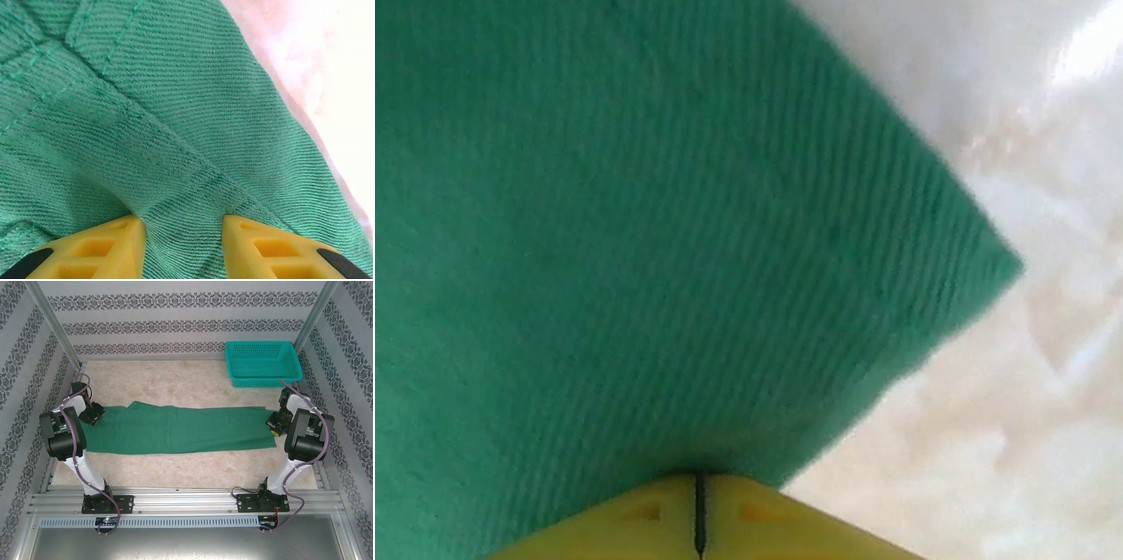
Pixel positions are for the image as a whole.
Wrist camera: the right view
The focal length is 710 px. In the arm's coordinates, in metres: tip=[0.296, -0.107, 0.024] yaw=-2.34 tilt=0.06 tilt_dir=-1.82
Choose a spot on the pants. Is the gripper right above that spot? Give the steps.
Pants: at (393, 163)
Spot straight below the gripper: (698, 461)
Error right in the image ≈ -0.037 m
Error up in the image ≈ 0.045 m
Image right, in the arm's axes = (cos(yaw), sin(yaw)) = (cos(-2.34), sin(-2.34)) = (-0.696, -0.718)
Image up, in the arm's axes = (-sin(yaw), cos(yaw)) = (0.718, -0.696)
Move = error right × image right + error up × image up = -0.037 × (-0.696, -0.718) + 0.045 × (0.718, -0.696) = (0.058, -0.005) m
Goal = tip + move = (0.296, -0.107) + (0.058, -0.005) = (0.354, -0.112) m
Distance to move = √(0.058² + (-0.005)²) = 0.058 m
Lined up (within 0.02 m)? 0.058 ≥ 0.02, so no
